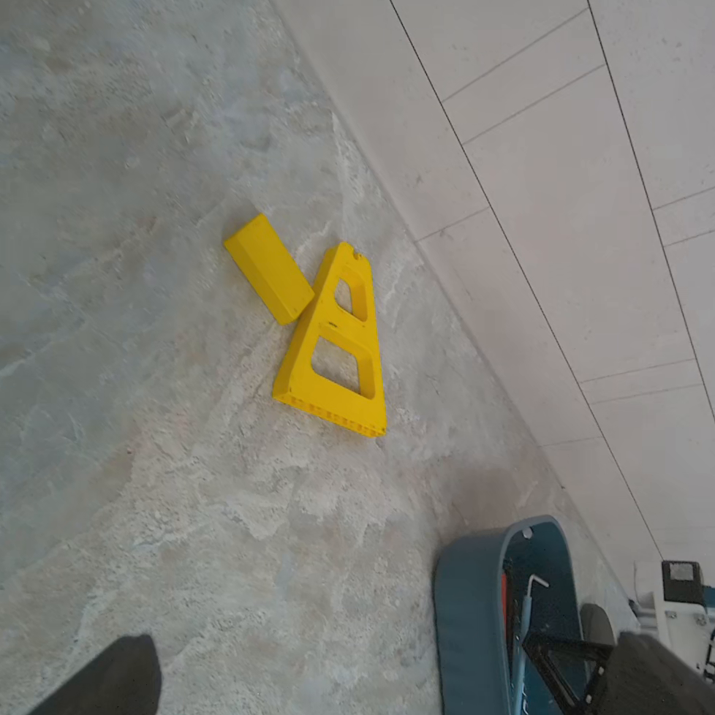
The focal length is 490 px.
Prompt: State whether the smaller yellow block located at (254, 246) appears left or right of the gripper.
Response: left

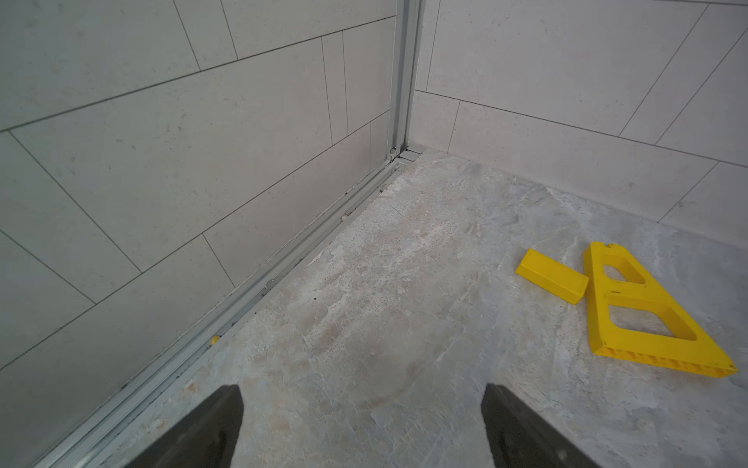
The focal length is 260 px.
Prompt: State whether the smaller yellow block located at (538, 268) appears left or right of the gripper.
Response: right

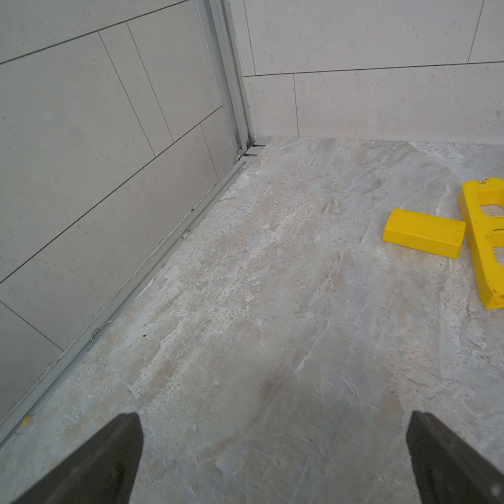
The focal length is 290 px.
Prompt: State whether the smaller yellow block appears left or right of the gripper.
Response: right

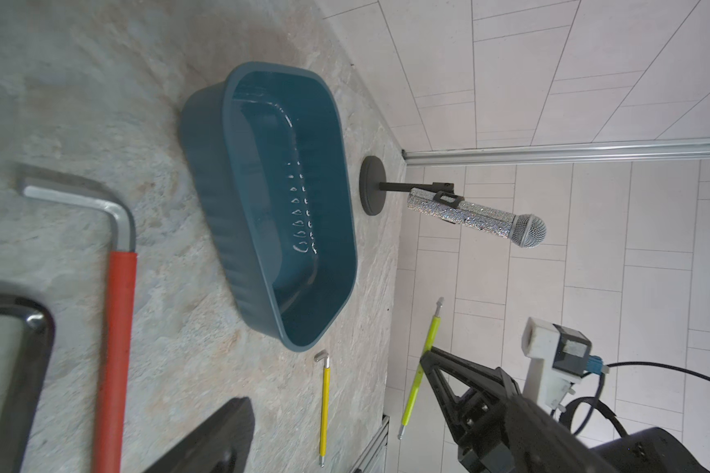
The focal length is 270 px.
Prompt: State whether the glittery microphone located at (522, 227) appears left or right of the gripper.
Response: right

